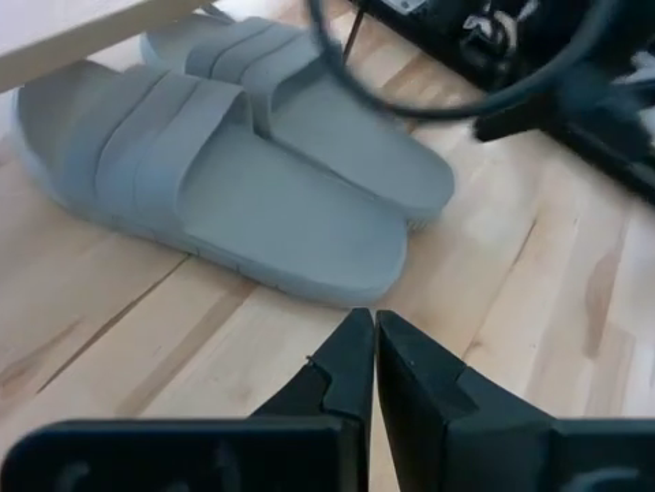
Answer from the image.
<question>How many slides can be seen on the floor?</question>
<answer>There are two slides on the floor.</answer>
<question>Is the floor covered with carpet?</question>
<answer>No, the floor has a bare wood-plank look.</answer>
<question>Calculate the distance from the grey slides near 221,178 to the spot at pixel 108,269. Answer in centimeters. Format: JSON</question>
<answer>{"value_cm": 8.7}</answer>
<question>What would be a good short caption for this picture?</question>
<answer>Grey slides on a wooden floor</answer>
